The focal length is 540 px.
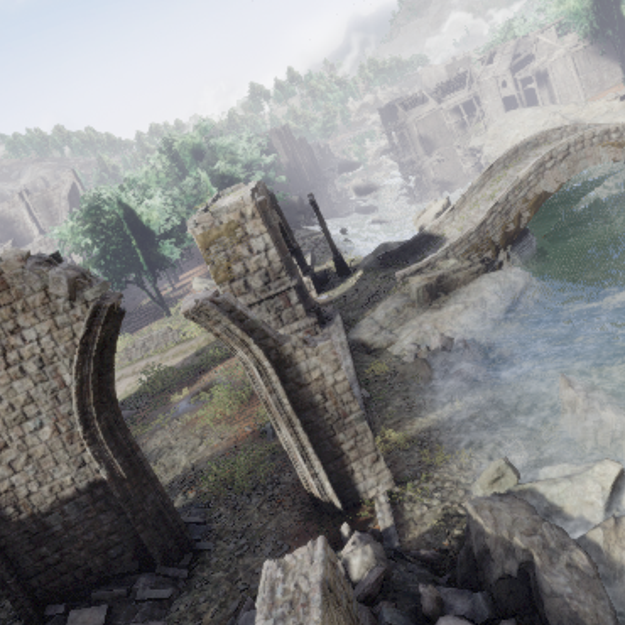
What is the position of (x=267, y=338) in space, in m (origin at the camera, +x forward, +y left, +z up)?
(10.90, 0.81, -0.43)

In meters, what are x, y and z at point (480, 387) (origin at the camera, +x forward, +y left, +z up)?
(16.18, -5.09, -2.15)

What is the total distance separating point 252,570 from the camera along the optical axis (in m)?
11.4

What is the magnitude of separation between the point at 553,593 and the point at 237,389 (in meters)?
12.5

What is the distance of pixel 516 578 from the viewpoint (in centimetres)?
886

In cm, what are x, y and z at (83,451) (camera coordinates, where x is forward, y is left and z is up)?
(1117, 419, -248)

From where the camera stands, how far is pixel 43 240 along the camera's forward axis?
5026 cm

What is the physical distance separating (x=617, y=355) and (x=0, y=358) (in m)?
15.9

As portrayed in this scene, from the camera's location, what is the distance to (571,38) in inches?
1941

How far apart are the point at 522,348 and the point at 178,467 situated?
11.3m

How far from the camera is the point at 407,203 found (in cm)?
5384

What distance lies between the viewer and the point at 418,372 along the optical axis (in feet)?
57.0

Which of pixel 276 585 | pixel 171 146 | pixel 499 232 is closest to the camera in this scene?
pixel 276 585

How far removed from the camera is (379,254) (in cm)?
2725

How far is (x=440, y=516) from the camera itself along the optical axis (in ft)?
37.6

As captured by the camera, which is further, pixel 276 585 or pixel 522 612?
pixel 522 612

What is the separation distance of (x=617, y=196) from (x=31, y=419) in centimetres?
2816

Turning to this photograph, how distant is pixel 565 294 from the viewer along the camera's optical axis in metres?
20.6

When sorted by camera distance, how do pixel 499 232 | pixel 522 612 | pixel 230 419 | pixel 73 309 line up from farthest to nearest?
pixel 499 232, pixel 230 419, pixel 73 309, pixel 522 612

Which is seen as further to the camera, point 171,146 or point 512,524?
point 171,146

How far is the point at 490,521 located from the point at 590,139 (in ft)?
64.2

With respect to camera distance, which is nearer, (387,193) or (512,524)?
(512,524)

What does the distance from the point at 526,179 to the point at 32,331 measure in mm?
19995
